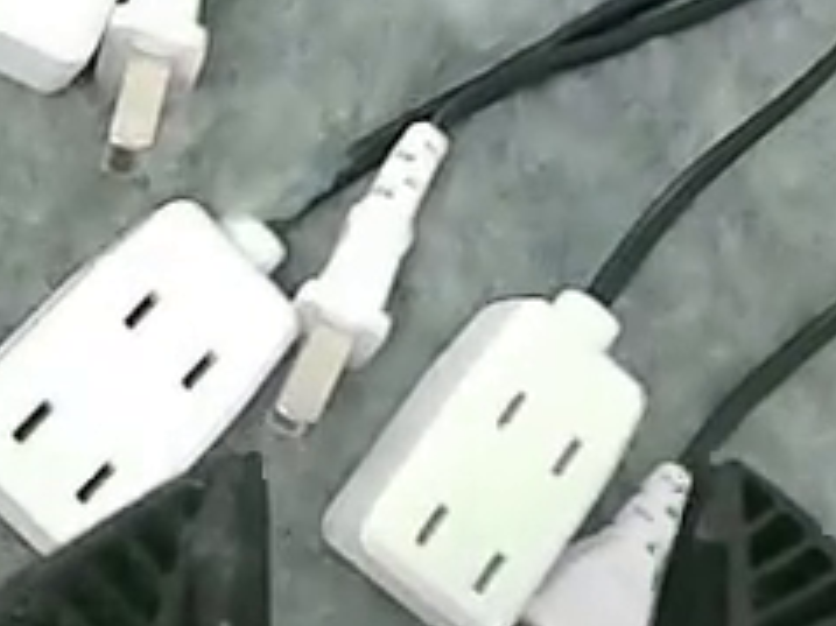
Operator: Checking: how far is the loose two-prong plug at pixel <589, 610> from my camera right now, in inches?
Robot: 10 in
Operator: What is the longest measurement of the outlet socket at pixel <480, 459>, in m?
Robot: 0.06 m
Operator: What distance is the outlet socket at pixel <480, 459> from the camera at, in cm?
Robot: 23 cm
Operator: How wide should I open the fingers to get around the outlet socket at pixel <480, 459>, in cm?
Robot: 3 cm
